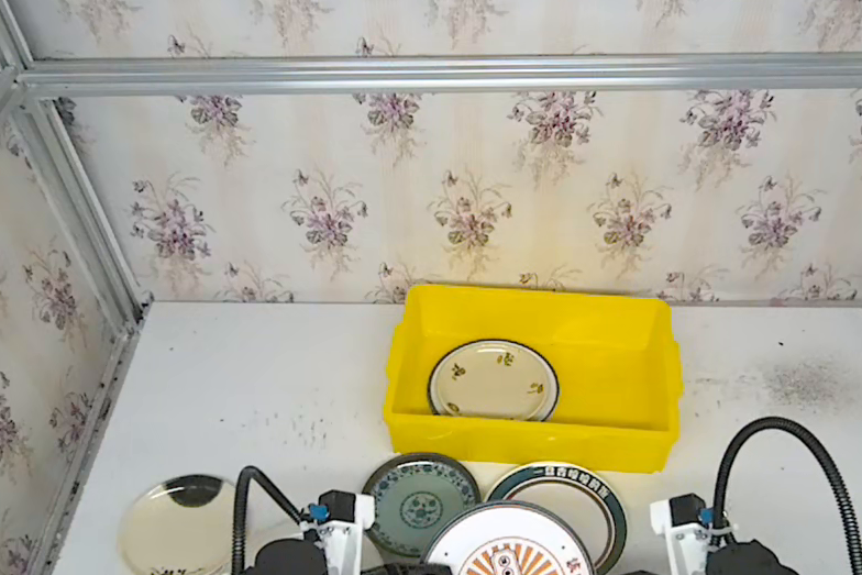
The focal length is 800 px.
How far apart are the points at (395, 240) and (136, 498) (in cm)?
51.4
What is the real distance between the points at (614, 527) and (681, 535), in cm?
24.2
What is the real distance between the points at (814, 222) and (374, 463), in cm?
73.9
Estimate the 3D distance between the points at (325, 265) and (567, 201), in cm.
37.8
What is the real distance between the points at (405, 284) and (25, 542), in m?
0.619
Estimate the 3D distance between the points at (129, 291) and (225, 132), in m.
0.307
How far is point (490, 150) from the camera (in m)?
1.115
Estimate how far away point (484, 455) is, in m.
1.053
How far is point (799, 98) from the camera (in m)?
1.049
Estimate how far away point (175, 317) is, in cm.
123.9
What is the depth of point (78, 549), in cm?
97.4
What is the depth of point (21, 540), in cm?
99.2
